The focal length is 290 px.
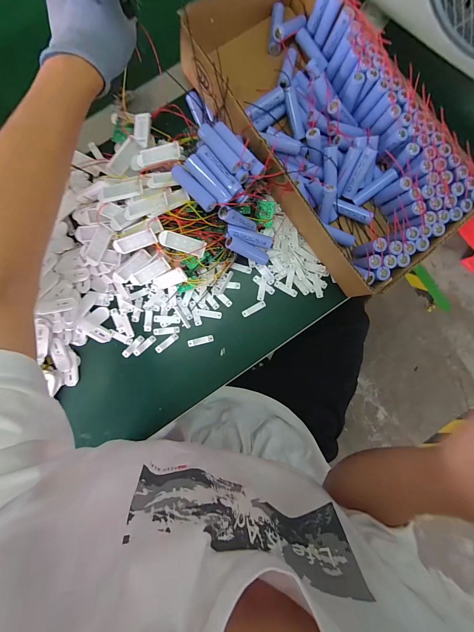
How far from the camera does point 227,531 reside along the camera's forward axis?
0.27 m

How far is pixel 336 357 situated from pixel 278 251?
362 millimetres

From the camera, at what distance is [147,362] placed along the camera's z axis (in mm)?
423

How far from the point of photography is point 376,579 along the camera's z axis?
0.845 ft

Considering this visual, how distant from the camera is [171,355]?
426 millimetres

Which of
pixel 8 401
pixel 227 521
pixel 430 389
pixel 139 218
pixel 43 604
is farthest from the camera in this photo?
pixel 430 389

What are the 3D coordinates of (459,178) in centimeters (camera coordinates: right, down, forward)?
(28.8, -17.8, 37.8)

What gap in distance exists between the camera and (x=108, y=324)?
1.379 feet

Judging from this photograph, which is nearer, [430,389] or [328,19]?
[328,19]

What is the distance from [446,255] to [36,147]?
54.08 inches

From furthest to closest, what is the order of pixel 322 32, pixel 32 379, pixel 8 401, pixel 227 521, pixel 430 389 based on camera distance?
pixel 430 389 → pixel 322 32 → pixel 227 521 → pixel 32 379 → pixel 8 401

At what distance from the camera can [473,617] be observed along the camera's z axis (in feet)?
3.37

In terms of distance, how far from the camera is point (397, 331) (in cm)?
117.5

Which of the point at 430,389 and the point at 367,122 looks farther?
the point at 430,389

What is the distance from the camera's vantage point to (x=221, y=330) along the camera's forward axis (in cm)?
43.3

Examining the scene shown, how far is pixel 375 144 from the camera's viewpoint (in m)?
0.40

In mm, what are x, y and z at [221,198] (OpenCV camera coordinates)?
(-19, -142, 352)

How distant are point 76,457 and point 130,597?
0.346 feet

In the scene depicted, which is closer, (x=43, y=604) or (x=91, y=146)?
(x=43, y=604)

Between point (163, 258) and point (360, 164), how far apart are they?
0.29 m

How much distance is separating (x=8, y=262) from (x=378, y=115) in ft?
1.56

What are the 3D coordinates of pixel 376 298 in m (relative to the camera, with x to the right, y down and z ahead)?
(0.567, -0.071, 1.184)

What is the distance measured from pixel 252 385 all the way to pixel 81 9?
65.5 centimetres
